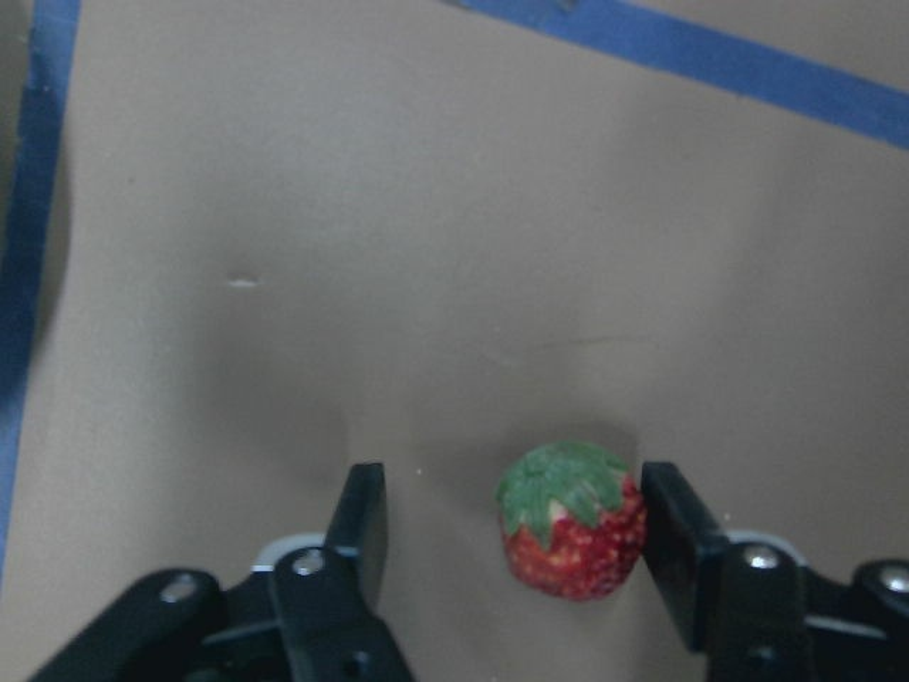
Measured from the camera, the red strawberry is 13.3 cm away.
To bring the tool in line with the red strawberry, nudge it right.
